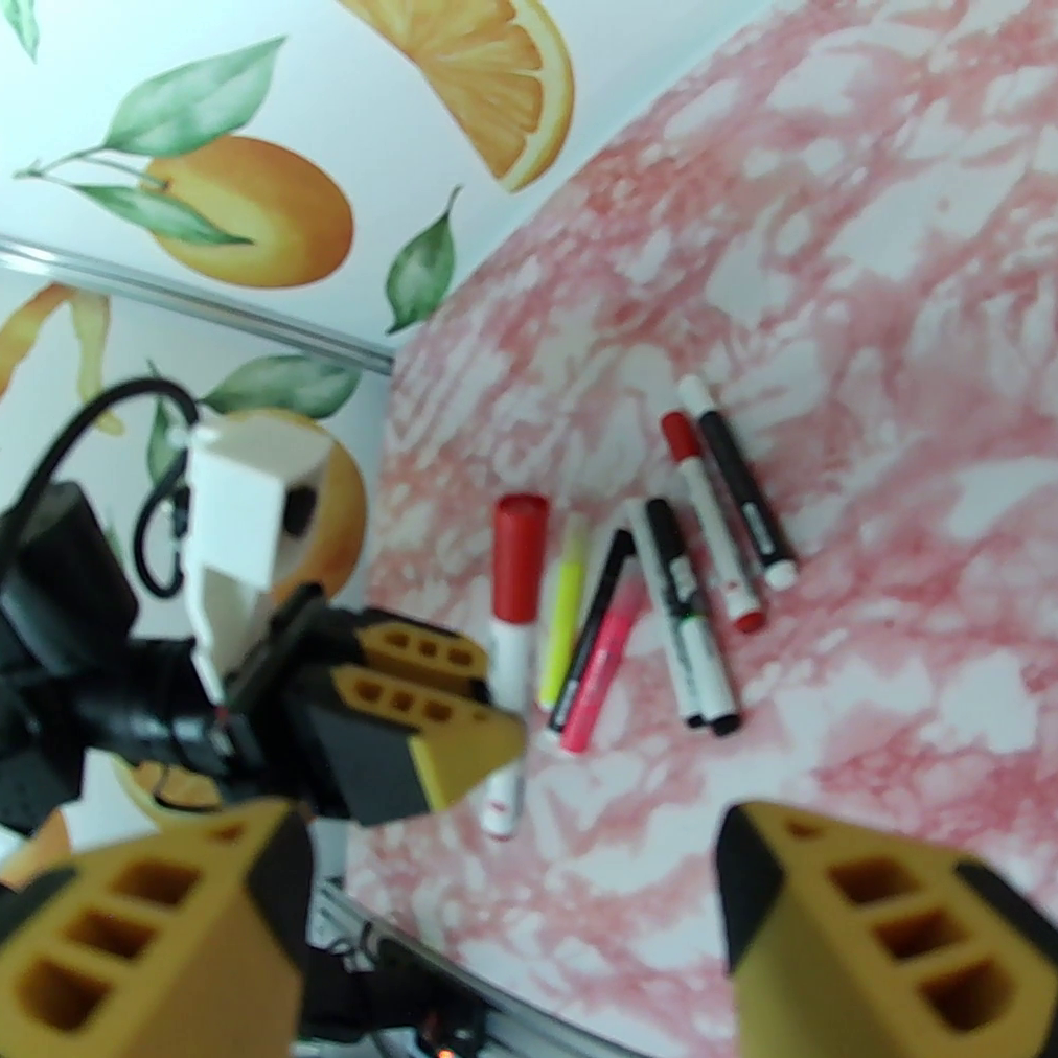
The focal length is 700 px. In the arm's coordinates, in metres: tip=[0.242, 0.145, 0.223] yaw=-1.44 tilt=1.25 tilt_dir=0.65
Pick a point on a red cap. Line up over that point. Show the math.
Red cap: pixel (521, 514)
Where the gripper would land: (1008, 777)
Offset right in the picture ~ -0.064 m
Offset up in the picture ~ 0.092 m
Picture right, in the arm's axes = (cos(yaw), sin(yaw)) = (cos(-1.44), sin(-1.44)) = (0.130, -0.991)
Picture up, in the arm's axes = (-sin(yaw), cos(yaw)) = (0.991, 0.130)
Move = offset right * picture right + offset up * picture up = -0.064 * (0.130, -0.991) + 0.092 * (0.991, 0.130) = (0.083, 0.075) m
Goal = tip + move = (0.242, 0.145) + (0.083, 0.075) = (0.325, 0.220) m
Distance to move = sqrt(0.083**2 + 0.075**2) = 0.112 m
Already lined up (within 0.02 m)? 0.112 >= 0.02, so no
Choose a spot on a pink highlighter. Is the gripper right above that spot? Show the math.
Pink highlighter: pixel (633, 593)
Where the gripper would land: (1008, 777)
Offset right in the picture ~ -0.202 m
Offset up in the picture ~ 0.148 m
Picture right, in the arm's axes = (cos(yaw), sin(yaw)) = (cos(-1.44), sin(-1.44)) = (0.130, -0.991)
Picture up, in the arm's axes = (-sin(yaw), cos(yaw)) = (0.991, 0.130)
Move = offset right * picture right + offset up * picture up = -0.202 * (0.130, -0.991) + 0.148 * (0.991, 0.130) = (0.120, 0.219) m
Goal = tip + move = (0.242, 0.145) + (0.120, 0.219) = (0.362, 0.364) m
Distance to move = sqrt(0.120**2 + 0.219**2) = 0.250 m
Lined up (within 0.02 m)? 0.250 >= 0.02, so no
